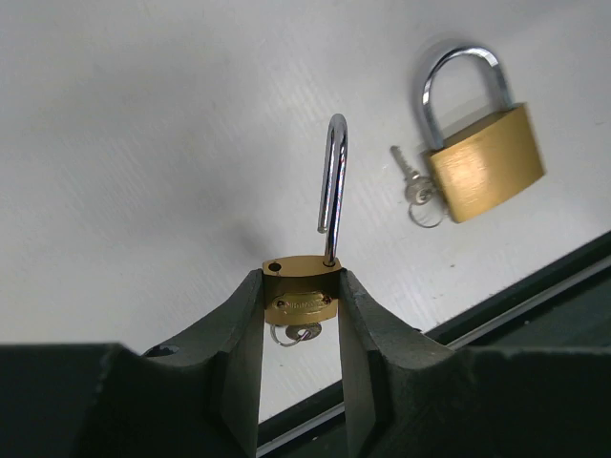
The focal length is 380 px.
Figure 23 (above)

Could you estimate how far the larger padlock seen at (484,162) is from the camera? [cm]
22.5
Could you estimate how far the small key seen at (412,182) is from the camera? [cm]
23.6
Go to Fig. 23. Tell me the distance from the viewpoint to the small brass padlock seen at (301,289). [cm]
13.6
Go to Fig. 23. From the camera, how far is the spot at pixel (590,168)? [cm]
25.7
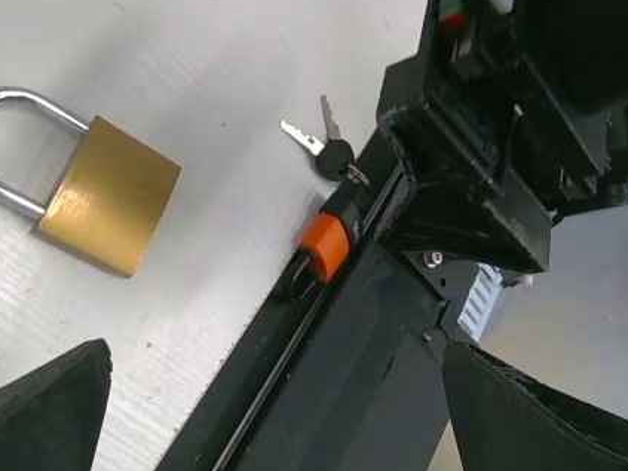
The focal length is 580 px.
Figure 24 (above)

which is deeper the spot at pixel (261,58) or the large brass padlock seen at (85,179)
spot at pixel (261,58)
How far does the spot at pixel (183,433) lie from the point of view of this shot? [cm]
29.4
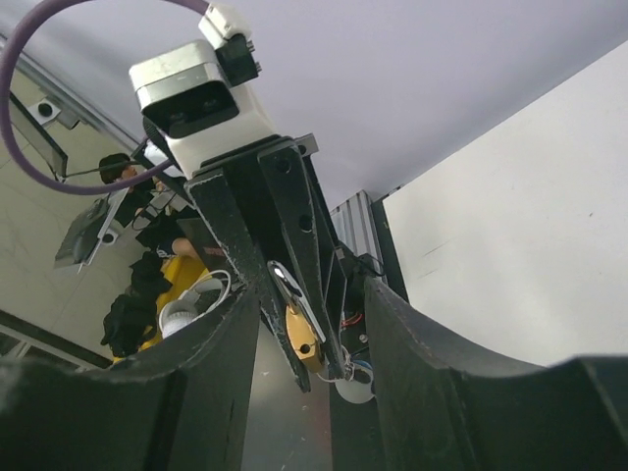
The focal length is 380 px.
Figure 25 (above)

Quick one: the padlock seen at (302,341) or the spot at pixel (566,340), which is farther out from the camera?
spot at pixel (566,340)
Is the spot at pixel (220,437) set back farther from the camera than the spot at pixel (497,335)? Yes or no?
No.
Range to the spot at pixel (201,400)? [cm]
7.3
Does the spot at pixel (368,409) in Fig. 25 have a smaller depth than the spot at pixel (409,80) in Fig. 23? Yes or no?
No.
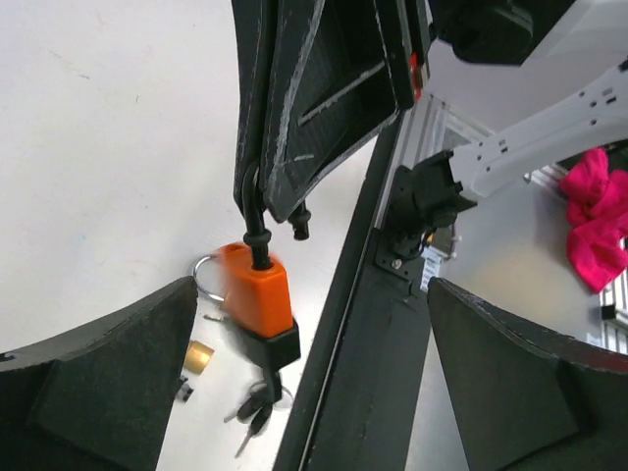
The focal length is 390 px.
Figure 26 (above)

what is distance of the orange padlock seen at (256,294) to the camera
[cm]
14.5
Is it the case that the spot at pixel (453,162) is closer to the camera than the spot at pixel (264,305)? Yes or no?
No.
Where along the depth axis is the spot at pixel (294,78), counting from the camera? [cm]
13.2
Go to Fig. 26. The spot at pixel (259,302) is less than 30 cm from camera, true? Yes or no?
Yes.
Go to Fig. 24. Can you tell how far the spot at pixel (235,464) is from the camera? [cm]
30.7
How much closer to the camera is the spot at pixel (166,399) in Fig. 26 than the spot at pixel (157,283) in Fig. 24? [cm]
18.0
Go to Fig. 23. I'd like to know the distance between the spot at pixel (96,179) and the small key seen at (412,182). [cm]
18.6
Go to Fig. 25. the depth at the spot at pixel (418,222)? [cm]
70.2
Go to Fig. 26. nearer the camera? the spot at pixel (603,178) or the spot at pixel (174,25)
spot at pixel (174,25)
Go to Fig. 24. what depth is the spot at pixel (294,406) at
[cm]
33.6
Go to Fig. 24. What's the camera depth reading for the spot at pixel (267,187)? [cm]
35.5
